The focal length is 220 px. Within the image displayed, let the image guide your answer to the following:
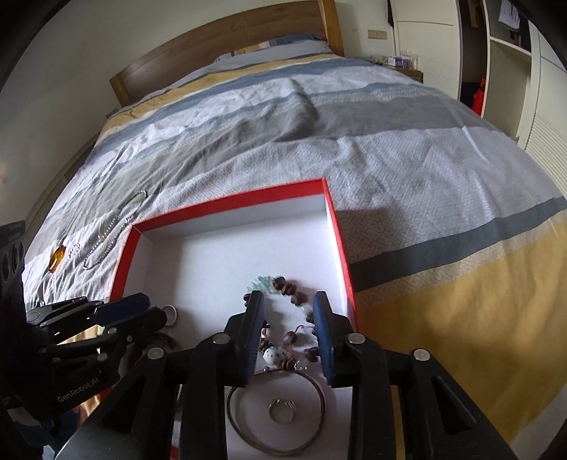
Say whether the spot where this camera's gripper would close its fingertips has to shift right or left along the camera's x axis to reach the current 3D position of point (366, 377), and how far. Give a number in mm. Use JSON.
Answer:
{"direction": "right", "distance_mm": 24}

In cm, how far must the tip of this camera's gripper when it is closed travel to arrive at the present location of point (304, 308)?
2.5

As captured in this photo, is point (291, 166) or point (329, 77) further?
point (329, 77)

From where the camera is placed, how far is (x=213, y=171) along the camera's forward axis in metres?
0.260

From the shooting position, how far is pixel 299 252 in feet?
0.579

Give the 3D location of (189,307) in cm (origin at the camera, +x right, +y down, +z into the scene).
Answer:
(-8.6, 5.7, 16.9)

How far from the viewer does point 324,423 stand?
0.338 ft

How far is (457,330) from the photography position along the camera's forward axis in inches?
4.26

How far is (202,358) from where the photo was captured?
64 millimetres

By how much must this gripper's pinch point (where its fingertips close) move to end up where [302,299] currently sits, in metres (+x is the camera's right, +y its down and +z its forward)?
(0.009, 0.005, 0.022)

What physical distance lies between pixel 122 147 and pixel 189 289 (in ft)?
2.754

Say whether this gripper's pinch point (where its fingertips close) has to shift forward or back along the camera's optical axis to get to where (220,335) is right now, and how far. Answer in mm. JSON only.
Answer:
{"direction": "back", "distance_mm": 51}

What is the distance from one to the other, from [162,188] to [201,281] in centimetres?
20.5

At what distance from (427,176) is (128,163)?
654 millimetres

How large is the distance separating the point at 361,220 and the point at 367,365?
0.447 feet

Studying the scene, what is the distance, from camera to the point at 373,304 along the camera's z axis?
5.45 inches

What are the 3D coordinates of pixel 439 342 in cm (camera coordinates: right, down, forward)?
(10.1, 6.8, 10.9)

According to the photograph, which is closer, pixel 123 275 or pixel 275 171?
pixel 123 275

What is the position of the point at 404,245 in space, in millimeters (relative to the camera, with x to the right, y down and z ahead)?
(92, 3, 156)

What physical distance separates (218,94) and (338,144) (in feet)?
2.244

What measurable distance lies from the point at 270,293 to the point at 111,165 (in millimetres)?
726

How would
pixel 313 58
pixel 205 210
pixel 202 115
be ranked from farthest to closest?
pixel 313 58 → pixel 202 115 → pixel 205 210

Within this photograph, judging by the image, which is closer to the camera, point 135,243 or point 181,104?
point 135,243

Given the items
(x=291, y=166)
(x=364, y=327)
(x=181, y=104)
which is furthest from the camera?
(x=181, y=104)

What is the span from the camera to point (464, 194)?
166 millimetres

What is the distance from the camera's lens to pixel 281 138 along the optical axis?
0.272 metres

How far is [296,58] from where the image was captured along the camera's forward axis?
920 millimetres
